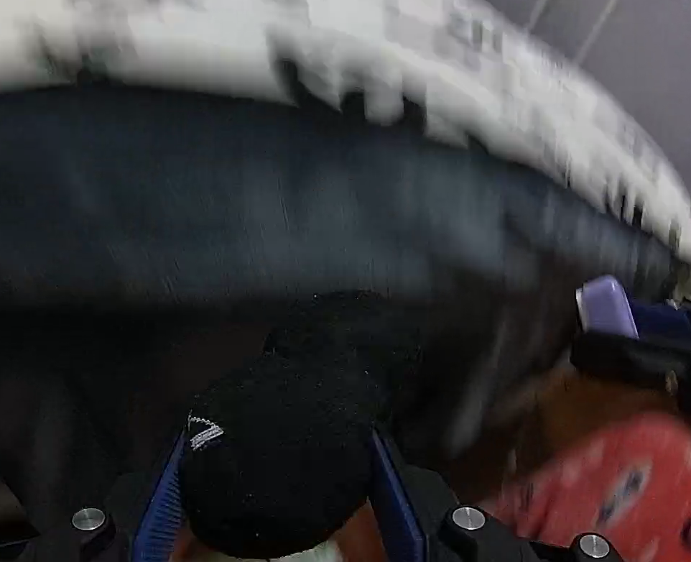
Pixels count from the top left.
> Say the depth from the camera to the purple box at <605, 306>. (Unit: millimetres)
139 millimetres
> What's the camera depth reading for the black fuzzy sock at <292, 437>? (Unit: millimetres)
92 millimetres
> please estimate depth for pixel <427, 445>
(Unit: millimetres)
317 millimetres
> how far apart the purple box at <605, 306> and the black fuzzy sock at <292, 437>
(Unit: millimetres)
119 millimetres
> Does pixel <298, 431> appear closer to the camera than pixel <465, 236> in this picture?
yep
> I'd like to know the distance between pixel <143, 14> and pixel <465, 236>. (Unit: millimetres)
211 millimetres
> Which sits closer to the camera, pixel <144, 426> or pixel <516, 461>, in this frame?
pixel <144, 426>
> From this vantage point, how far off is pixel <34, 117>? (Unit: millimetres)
118 millimetres
